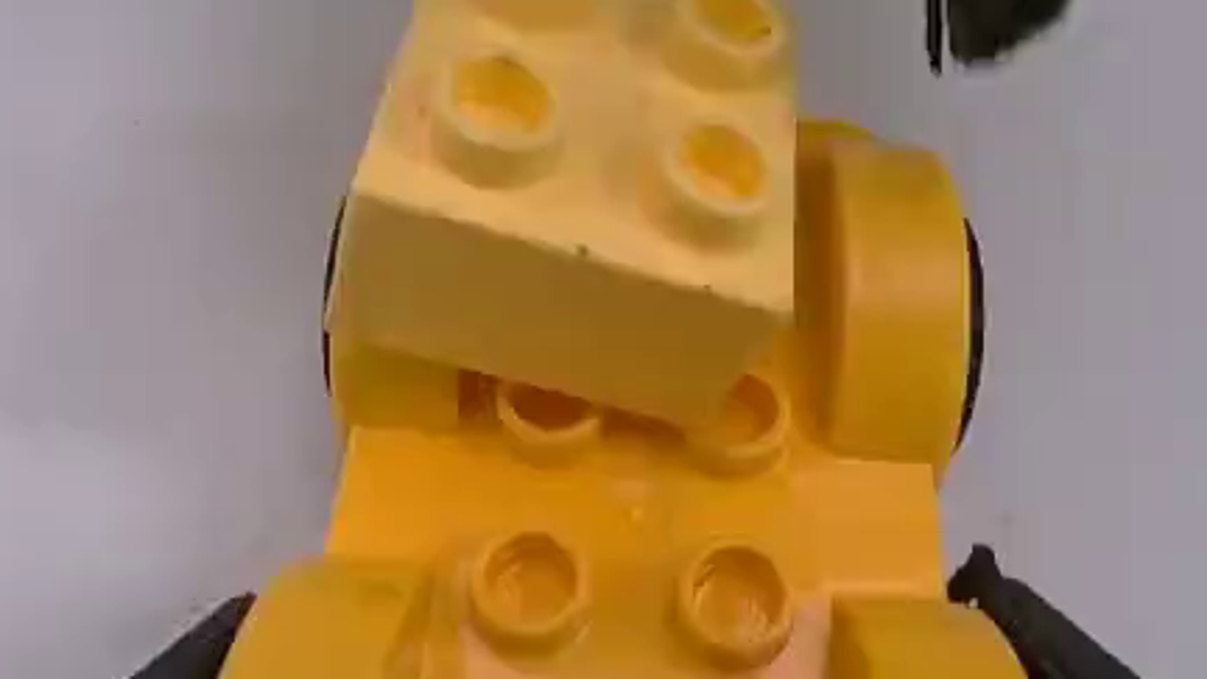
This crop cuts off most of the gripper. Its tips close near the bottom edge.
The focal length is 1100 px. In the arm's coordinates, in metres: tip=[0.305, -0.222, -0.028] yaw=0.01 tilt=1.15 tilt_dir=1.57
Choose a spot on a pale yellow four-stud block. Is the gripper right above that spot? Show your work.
Pale yellow four-stud block: at (585, 143)
Going straight down, the gripper lands at: (621, 647)
Gap right in the picture ≈ -0.004 m
Gap up in the picture ≈ 0.024 m
Picture right, in the arm's axes = (cos(yaw), sin(yaw)) = (cos(0.01), sin(0.01)) = (1.000, 0.010)
Picture up, in the arm's axes = (-sin(yaw), cos(yaw)) = (-0.010, 1.000)
Move = gap right · picture right + gap up · picture up = -0.004 · (1.000, 0.010) + 0.024 · (-0.010, 1.000) = (-0.004, 0.024) m
Target = tip + move = (0.305, -0.222) + (-0.004, 0.024) = (0.301, -0.198) m
Distance to move = √((-0.004)² + 0.024²) = 0.024 m
Lined up (within 0.02 m)? 0.024 ≥ 0.02, so no
